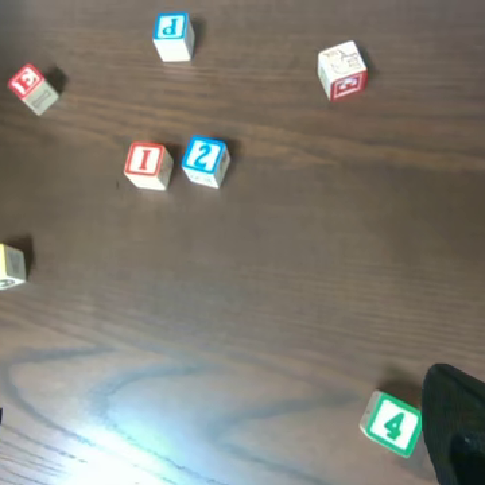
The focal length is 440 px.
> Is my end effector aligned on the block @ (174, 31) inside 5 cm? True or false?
false
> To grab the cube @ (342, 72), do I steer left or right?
right
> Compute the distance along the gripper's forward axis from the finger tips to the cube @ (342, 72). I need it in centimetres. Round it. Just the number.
31
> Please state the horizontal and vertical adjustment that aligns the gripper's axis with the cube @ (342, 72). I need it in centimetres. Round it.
right by 11, then up by 5
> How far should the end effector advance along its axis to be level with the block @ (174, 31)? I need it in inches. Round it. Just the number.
14
